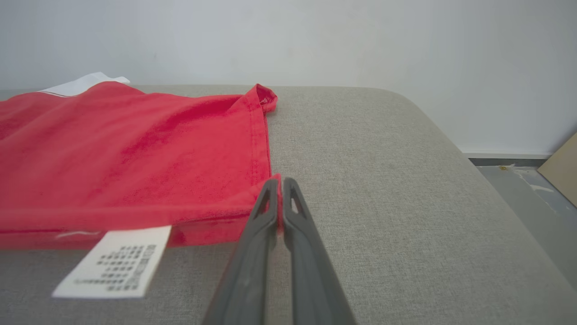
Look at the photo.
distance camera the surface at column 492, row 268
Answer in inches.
7.1
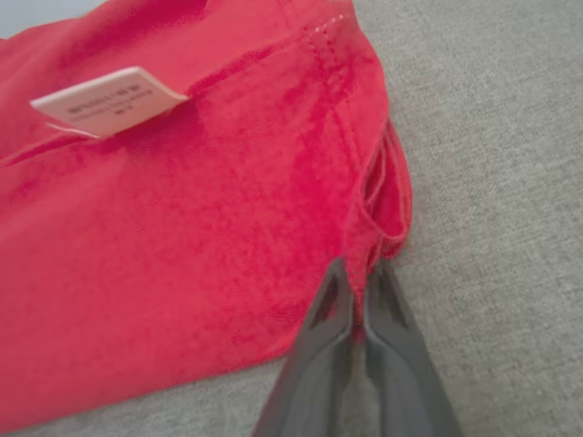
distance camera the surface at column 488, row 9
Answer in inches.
5.6
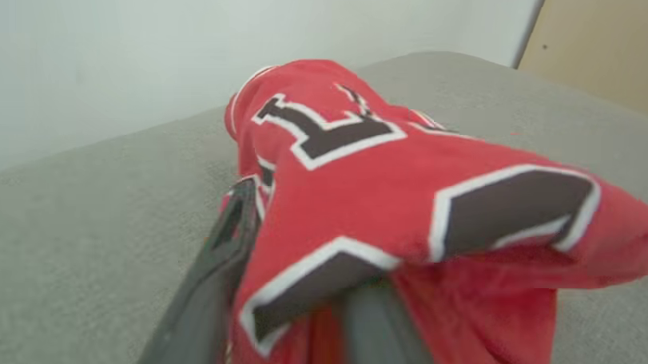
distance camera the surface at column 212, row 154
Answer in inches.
11.5
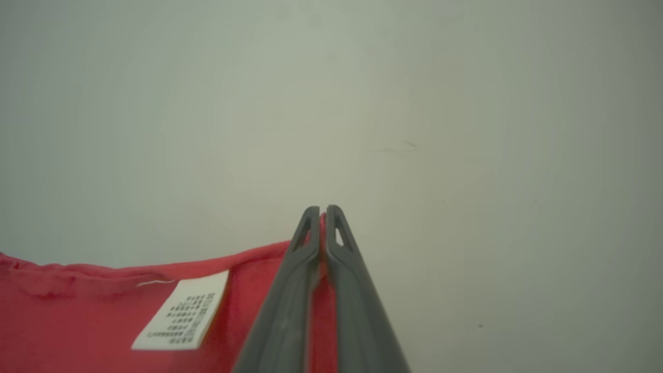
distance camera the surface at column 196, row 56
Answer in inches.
15.6
